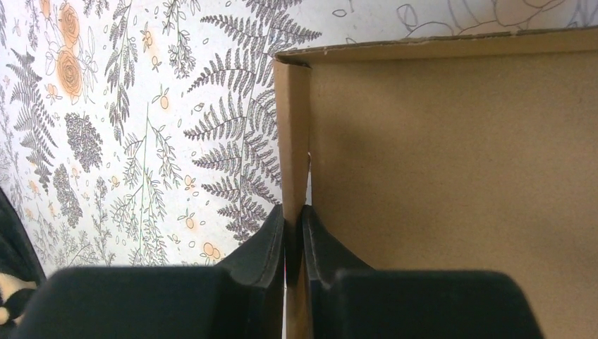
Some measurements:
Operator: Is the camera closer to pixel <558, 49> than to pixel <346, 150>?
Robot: Yes.
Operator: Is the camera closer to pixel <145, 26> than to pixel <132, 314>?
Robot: No.
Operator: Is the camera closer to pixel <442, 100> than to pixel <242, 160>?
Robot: Yes.
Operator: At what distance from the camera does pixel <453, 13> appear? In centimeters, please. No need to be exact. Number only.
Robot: 11
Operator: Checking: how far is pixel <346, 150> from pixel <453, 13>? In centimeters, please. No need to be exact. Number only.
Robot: 7
